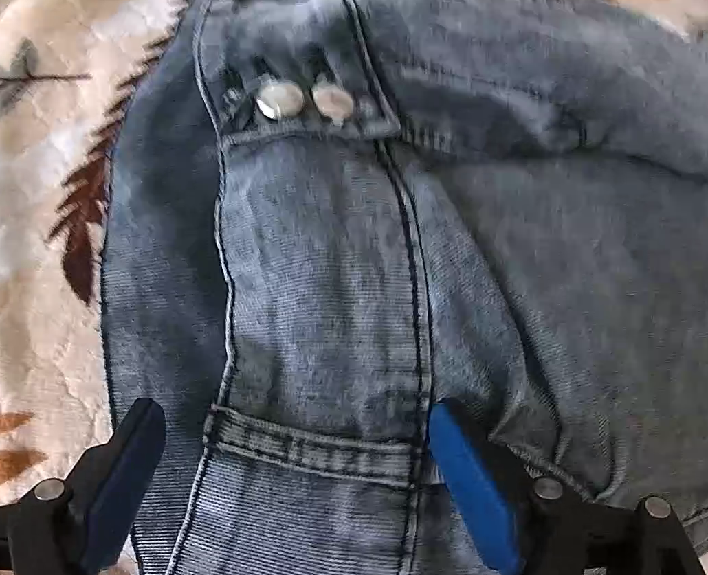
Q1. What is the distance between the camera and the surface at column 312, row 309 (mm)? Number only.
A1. 109

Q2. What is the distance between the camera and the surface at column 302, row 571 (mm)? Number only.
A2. 90

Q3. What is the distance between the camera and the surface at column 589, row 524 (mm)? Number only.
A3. 60

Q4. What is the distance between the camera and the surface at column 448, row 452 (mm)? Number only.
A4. 93

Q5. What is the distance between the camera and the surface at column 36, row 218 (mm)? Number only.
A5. 118

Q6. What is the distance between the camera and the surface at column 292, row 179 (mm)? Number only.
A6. 117

